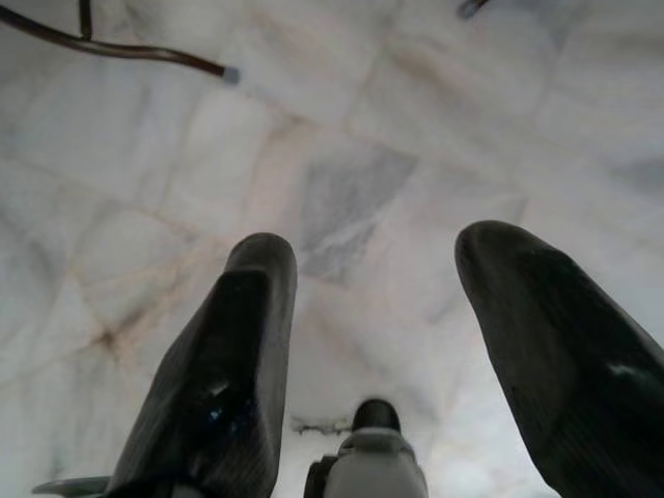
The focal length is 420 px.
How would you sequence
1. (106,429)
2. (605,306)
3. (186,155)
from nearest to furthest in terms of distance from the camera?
(605,306) < (106,429) < (186,155)

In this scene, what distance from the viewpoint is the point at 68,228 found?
2.531 feet

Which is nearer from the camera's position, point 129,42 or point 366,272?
point 366,272

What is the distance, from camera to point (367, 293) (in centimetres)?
64.2

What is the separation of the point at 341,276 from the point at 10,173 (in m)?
0.697

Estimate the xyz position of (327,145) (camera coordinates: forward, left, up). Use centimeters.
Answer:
(70.7, 0.9, 17.0)

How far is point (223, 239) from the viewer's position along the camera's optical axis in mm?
694

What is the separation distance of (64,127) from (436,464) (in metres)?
0.897

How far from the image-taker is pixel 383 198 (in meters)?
0.670

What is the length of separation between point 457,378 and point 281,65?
2.033ft

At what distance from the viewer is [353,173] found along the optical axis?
0.688m

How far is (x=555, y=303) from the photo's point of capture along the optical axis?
6.5 cm

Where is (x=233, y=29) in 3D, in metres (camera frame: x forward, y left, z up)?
(0.810, 0.192, 0.423)

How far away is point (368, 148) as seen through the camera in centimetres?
69.5

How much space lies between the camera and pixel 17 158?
82.3cm

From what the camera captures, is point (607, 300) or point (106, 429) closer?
point (607, 300)

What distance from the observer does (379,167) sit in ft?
2.244

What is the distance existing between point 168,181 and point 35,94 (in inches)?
14.39

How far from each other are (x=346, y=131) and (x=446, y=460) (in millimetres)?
529

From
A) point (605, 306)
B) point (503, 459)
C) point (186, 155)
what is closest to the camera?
point (605, 306)

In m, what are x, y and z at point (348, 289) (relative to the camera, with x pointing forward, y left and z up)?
(0.646, -0.024, -0.068)

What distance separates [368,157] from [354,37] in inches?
10.17

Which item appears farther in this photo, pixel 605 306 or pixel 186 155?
pixel 186 155
